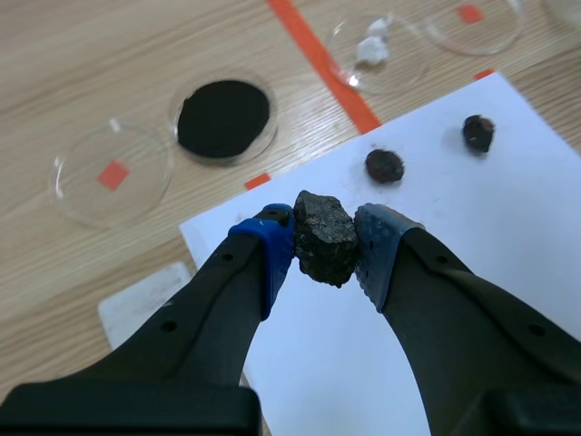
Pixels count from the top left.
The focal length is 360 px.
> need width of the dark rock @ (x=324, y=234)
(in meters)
0.024 meters
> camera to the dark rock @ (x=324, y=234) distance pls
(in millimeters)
136 millimeters
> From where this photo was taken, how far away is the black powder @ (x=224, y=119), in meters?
0.297 meters
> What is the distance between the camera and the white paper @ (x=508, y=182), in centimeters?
27.0 centimeters
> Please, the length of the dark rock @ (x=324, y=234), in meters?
0.035 meters
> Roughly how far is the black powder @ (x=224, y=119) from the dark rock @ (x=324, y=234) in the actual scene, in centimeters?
19.8 centimeters
